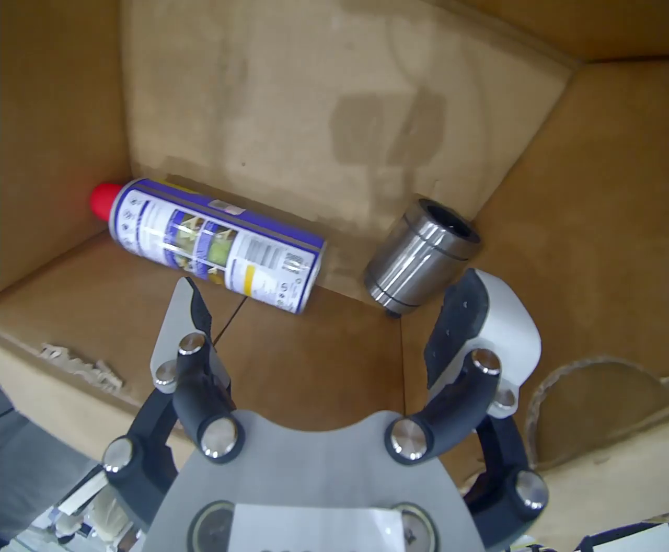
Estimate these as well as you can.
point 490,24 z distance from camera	120 millimeters.
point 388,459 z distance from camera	53 millimeters.
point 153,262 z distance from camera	214 millimeters.
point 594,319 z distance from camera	75 millimeters.
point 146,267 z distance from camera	207 millimeters.
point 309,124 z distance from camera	171 millimeters.
